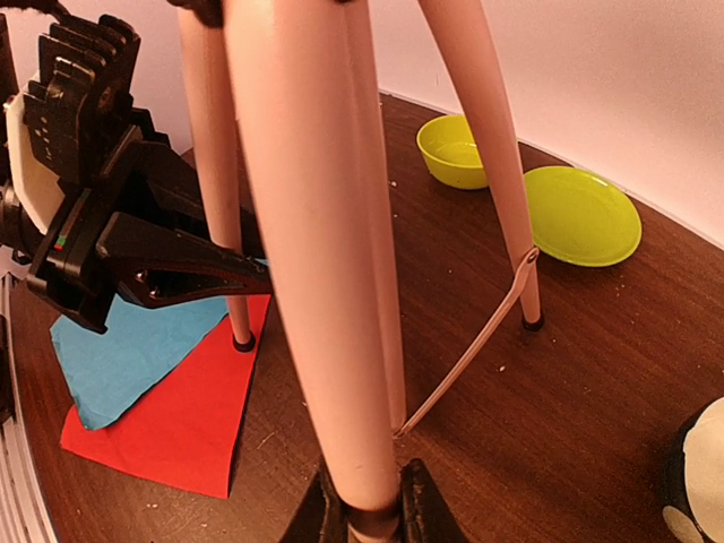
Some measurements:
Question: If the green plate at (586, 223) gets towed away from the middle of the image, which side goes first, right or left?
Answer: right

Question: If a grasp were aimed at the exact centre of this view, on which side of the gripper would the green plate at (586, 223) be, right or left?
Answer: right

